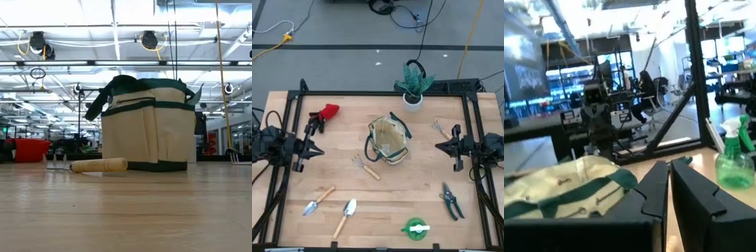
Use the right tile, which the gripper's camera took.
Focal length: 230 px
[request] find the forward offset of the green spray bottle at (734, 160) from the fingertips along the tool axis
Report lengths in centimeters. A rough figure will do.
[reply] roughly 35 cm
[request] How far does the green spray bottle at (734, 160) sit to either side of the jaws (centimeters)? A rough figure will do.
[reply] right 19 cm
